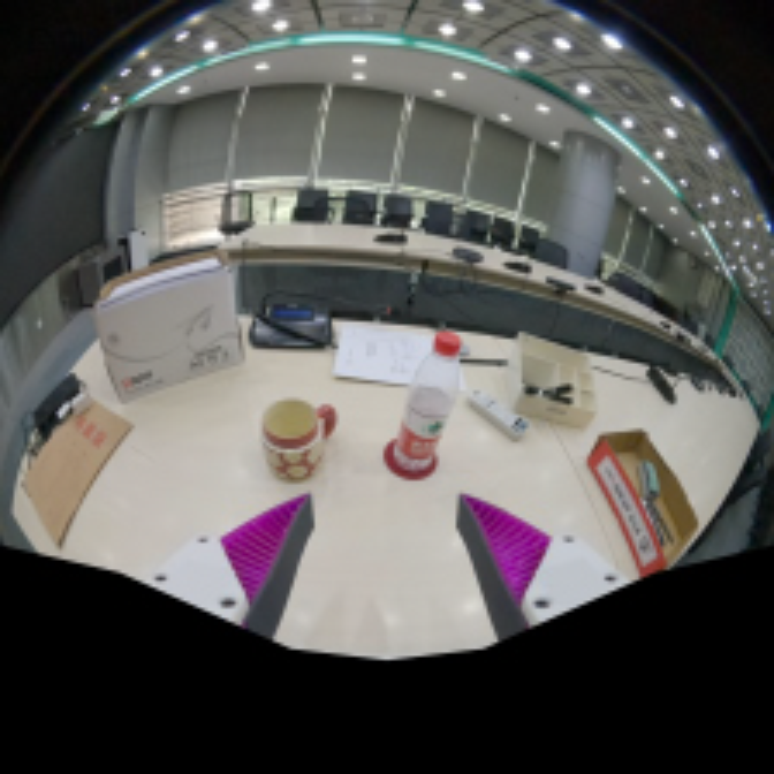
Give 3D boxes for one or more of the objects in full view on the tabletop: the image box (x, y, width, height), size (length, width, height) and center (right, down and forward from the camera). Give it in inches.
1. red patterned mug: [263, 397, 76, 83]; [4.5, 3.4, 3.7]; [-5.0, 3.0, 16.7] in

